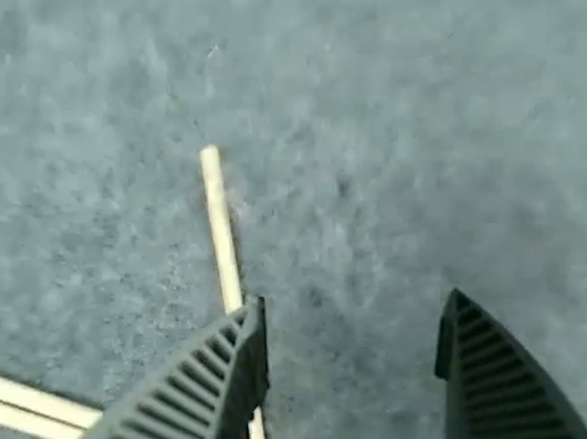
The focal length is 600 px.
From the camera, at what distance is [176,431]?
92mm

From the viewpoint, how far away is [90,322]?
20.2 cm

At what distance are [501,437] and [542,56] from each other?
6.68 inches

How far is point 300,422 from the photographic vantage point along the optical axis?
0.680ft

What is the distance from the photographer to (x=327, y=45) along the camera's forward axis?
20.9 centimetres

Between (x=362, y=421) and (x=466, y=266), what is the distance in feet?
0.22

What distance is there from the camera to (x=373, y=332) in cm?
21.1

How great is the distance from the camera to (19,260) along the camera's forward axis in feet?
0.65

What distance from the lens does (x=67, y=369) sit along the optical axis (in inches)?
7.96

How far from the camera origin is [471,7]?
214 millimetres

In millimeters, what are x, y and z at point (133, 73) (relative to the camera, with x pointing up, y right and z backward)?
(48, -52, -201)

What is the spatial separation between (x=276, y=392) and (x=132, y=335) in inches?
2.07

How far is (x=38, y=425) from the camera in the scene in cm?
18.8

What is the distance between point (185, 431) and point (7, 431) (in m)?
0.12

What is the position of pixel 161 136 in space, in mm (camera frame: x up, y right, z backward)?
(28, -44, -204)

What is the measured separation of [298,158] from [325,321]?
0.06 meters

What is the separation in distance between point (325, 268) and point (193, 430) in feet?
0.40

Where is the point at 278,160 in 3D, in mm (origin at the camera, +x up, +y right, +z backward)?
(20, -5, -208)
